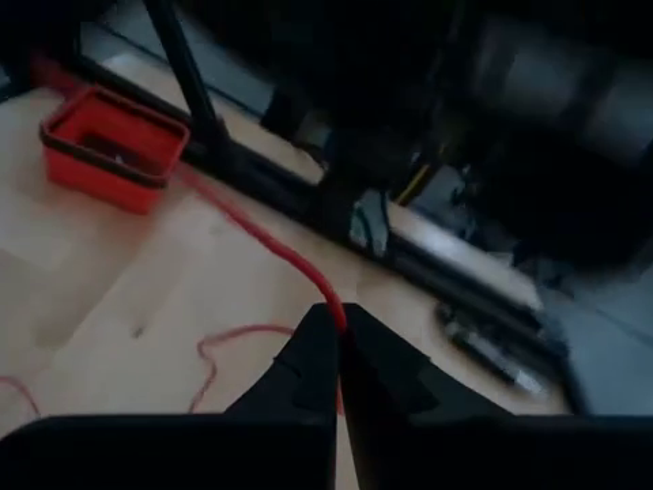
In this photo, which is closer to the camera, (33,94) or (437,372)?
(437,372)

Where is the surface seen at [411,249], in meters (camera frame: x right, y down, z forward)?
(0.111, 0.006, 0.594)

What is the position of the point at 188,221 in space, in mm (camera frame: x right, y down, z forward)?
(-141, -24, 442)

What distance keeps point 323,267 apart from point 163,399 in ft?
0.803

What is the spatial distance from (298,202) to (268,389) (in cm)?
48.3

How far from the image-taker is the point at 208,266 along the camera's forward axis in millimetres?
413

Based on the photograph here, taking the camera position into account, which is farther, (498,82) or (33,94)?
(33,94)

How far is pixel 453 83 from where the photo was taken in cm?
10.7

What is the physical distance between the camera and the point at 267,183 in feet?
1.732

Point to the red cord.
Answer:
(331, 298)

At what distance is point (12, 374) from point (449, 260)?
1.744 ft

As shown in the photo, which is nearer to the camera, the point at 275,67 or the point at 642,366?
the point at 275,67

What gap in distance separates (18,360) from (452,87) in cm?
29.9

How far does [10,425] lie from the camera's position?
0.789ft

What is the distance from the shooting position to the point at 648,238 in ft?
0.281

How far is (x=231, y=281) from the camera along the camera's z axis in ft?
1.361

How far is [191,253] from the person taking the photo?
412mm

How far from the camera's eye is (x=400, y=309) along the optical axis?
20.48 inches
